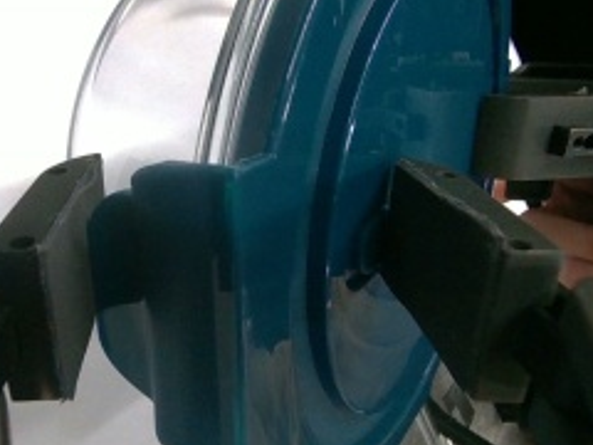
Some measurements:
- Does the container near [332, 199] lie farther from the camera than the spot at [25, 85]?
= no
- is the spot at [33, 283] closer than 5.8 cm to the camera
= no
- Which is at less depth: the spot at [421, 25] or the spot at [418, 253]?
= spot at [418, 253]
- what is distance between the spot at [33, 283] and the container near [332, 199]
[centimetres] A rough figure will do. Number only.
= 5
